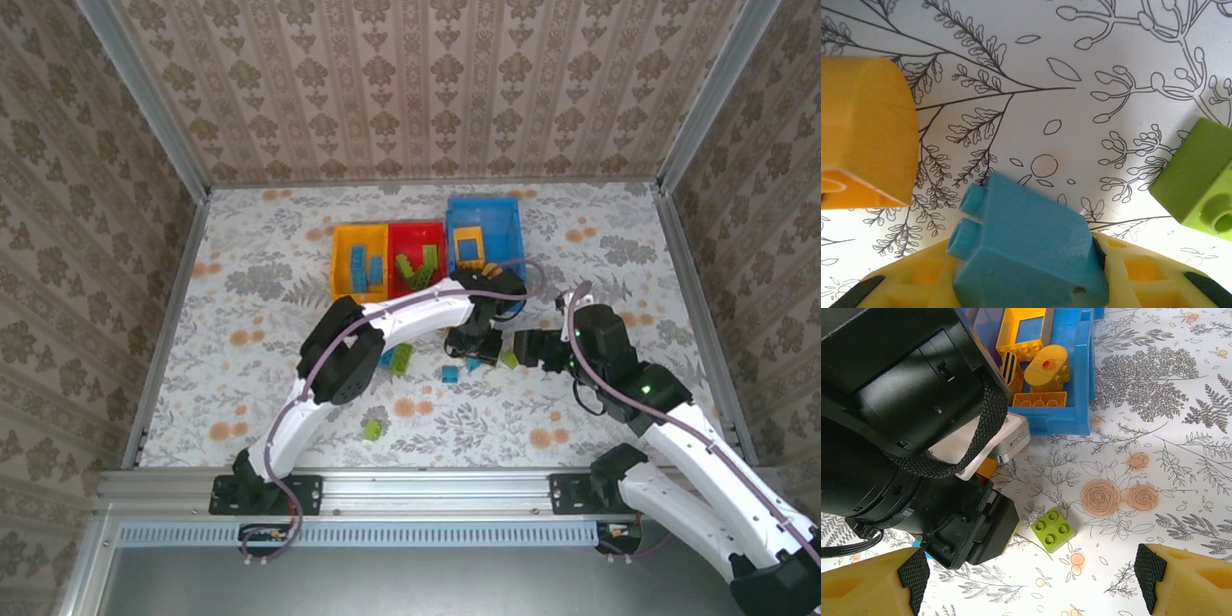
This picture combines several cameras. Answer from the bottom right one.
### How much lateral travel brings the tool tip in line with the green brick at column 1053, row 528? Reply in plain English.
Close to 0.9 in to the right.

